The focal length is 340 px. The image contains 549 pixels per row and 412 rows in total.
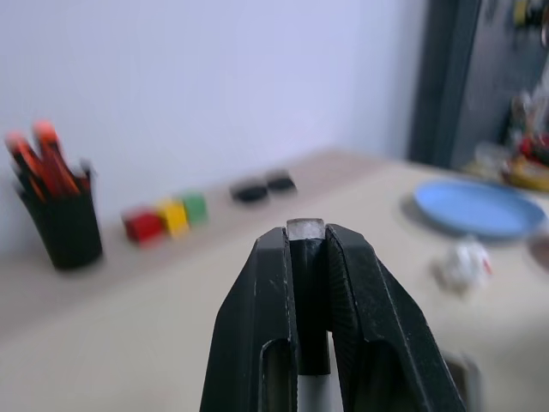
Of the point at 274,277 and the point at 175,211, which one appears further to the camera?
the point at 175,211

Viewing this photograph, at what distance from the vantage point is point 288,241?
8.7 centimetres

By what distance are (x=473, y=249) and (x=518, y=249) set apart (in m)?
0.121

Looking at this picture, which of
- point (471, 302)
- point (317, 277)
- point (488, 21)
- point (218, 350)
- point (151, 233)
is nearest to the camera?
point (218, 350)

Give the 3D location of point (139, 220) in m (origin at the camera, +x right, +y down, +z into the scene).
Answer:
(-0.194, 0.017, 0.483)

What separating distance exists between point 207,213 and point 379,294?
525mm

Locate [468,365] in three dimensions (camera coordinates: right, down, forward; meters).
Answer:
(0.156, 0.127, 0.270)

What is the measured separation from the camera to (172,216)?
0.511 meters

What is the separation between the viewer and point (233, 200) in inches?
24.20

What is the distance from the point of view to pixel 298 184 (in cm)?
68.3

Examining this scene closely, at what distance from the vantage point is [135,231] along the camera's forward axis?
482mm

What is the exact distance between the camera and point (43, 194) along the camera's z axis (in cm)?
38.3

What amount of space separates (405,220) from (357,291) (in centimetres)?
50.9

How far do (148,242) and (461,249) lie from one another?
0.412m

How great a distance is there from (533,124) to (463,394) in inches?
55.10

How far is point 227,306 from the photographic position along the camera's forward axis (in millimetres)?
67

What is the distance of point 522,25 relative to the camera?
1124 millimetres

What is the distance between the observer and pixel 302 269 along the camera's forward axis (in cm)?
8.7

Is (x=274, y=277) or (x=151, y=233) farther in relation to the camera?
(x=151, y=233)

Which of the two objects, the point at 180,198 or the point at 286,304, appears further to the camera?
the point at 180,198

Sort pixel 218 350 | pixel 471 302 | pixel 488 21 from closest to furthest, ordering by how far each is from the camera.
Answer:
pixel 218 350 < pixel 471 302 < pixel 488 21

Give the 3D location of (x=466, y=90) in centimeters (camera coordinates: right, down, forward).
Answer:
(57.4, -35.4, 100.3)

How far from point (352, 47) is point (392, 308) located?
913mm
